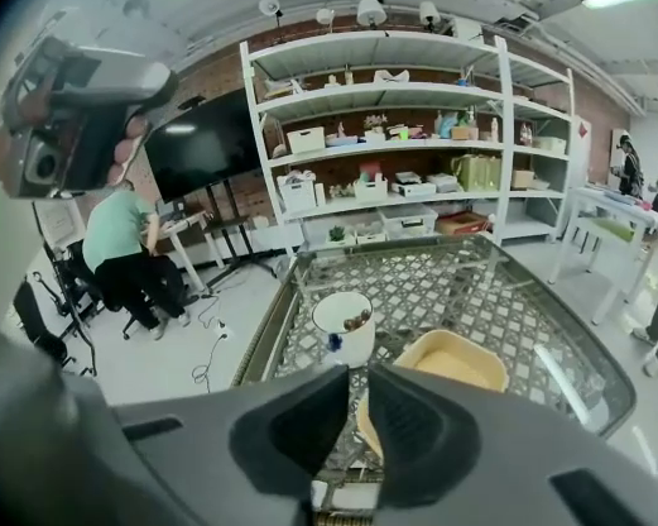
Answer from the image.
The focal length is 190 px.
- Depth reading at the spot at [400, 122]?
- Somewhere near 156.7 cm.
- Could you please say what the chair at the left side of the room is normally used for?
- It is normally used for sitting on.
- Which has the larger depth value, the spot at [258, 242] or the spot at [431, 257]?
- The spot at [258, 242] is deeper.
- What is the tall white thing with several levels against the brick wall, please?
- A shelving unit
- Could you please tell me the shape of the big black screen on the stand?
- Rectangular
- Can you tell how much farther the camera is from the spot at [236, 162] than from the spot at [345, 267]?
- Estimated 97.0 cm.
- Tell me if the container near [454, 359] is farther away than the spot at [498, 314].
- nope
